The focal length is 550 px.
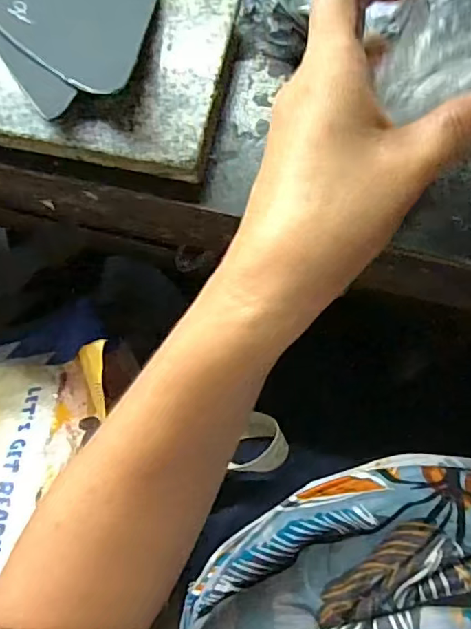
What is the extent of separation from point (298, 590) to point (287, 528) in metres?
0.051

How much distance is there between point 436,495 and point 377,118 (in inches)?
8.85

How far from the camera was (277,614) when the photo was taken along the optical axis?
0.996 feet

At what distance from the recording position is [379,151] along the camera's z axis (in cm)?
19.4

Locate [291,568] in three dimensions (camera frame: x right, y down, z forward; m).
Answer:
(0.034, 0.150, 0.316)

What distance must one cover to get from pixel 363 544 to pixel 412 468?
0.066m

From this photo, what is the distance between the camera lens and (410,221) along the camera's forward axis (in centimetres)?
28.1

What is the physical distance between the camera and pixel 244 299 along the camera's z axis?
0.204 meters

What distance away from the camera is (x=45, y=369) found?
0.476 m

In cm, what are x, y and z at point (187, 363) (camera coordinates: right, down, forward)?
(-1.8, 2.0, 21.4)

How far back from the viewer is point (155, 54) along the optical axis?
0.296 meters

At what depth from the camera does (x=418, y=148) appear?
0.197 metres

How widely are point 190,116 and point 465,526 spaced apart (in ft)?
0.883

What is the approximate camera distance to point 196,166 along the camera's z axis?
286 millimetres

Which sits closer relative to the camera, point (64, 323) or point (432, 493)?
point (432, 493)

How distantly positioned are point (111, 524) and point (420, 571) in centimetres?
16.2

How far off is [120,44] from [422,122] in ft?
0.548

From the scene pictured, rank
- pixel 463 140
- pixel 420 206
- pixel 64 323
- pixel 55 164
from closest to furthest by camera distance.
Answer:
pixel 463 140, pixel 420 206, pixel 55 164, pixel 64 323

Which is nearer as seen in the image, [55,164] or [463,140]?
[463,140]

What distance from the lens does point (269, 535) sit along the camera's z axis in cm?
35.5

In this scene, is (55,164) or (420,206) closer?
(420,206)

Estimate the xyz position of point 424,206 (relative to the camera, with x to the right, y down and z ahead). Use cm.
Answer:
(9.8, -5.5, 27.9)

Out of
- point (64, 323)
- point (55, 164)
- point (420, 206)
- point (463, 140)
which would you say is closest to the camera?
point (463, 140)
